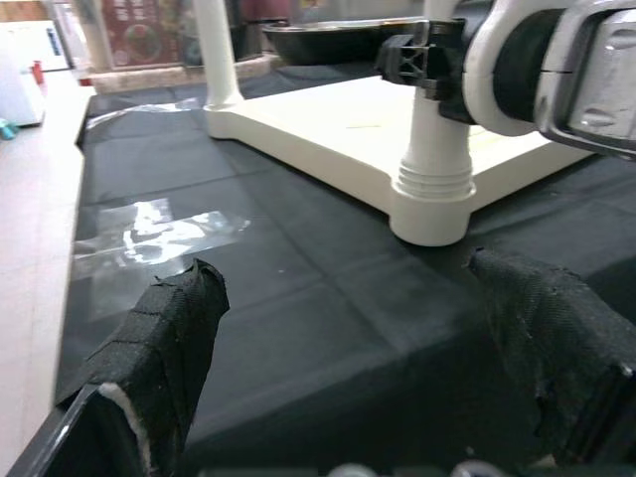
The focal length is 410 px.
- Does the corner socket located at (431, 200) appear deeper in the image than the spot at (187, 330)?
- yes
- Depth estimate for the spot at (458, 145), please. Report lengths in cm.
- 23.3 centimetres
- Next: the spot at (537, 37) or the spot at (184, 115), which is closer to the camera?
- the spot at (537, 37)
